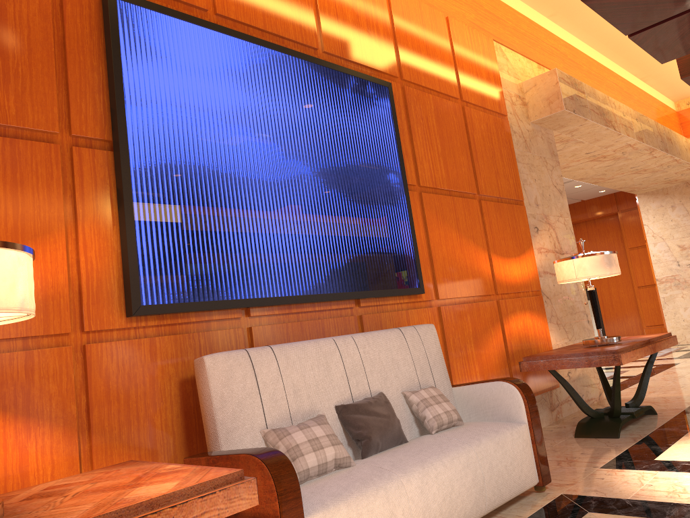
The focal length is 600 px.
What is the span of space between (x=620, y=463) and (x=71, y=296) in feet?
10.1

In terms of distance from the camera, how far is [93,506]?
4.89 ft

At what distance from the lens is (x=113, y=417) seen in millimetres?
2312

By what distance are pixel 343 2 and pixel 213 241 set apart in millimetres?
2092

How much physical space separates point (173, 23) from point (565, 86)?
417cm

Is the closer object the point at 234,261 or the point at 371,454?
the point at 371,454

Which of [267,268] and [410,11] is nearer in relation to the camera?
[267,268]

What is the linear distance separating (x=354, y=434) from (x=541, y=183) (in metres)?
3.87

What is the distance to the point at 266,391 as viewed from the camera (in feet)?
8.21

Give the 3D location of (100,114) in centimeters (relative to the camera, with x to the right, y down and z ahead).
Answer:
(-104, -51, 254)

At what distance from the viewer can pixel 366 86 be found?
3.88m

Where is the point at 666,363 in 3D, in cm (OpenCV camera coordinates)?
(424, 169, 788)

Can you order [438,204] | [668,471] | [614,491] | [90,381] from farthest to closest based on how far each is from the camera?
[438,204] → [668,471] → [614,491] → [90,381]

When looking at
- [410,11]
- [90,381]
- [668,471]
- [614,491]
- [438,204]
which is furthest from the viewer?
[410,11]

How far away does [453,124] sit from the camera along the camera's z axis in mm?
4689

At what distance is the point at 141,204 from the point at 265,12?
4.93 ft

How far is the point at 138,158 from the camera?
8.44ft

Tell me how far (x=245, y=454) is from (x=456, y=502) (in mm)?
1020

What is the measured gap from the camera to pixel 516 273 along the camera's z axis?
194 inches

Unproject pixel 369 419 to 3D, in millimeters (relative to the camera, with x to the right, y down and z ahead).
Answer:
(112, 843, 2726)

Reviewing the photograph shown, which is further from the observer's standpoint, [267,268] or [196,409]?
[267,268]

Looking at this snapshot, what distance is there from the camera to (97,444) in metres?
2.25

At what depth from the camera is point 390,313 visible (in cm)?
365
